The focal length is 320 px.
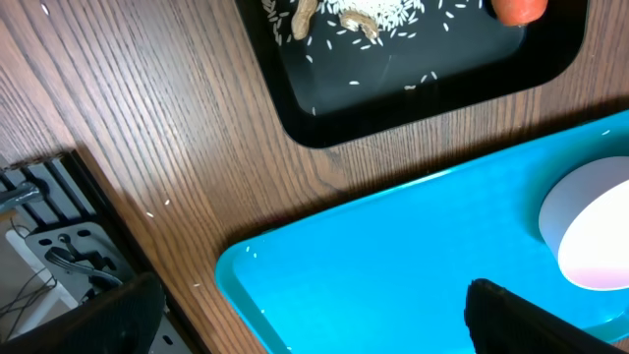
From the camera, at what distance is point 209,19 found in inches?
8.38

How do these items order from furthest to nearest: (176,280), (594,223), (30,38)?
(176,280) > (594,223) > (30,38)

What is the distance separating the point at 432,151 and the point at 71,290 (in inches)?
13.62

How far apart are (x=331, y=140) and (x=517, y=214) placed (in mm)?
198

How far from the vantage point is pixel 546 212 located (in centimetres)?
27.9

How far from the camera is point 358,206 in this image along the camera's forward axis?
0.939ft

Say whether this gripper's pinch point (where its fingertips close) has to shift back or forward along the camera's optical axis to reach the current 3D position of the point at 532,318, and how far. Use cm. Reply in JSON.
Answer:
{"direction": "back", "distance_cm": 2.6}

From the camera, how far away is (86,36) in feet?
0.706

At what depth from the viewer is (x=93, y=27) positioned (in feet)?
0.697

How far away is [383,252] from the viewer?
1.025ft

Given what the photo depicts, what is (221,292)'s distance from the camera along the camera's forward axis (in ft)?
1.103

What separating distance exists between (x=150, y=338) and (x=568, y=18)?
0.263 meters

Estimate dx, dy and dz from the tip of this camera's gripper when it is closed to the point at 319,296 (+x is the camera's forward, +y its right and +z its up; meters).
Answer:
(0.244, 0.005, -0.092)

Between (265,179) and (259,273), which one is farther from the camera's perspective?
(259,273)

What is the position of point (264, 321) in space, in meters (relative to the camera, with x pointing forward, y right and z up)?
(0.351, -0.056, -0.158)

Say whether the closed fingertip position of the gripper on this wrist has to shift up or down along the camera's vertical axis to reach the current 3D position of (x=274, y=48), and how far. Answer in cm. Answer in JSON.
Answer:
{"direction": "up", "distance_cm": 12.2}

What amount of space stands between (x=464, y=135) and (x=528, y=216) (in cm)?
11.3

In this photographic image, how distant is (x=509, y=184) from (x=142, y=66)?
1.020ft

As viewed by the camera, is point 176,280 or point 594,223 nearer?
point 594,223

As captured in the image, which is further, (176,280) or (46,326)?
(176,280)

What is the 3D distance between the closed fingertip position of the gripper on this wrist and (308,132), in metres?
0.157

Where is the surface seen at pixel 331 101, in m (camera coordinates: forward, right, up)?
(0.238, 0.012, 0.057)

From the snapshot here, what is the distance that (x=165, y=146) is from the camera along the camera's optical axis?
0.255 m

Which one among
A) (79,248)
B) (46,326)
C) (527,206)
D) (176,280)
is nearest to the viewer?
(46,326)

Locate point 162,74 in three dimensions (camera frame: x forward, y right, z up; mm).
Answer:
(229, -110, 75)

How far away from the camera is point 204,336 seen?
37.2cm

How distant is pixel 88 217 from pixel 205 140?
11.6 centimetres
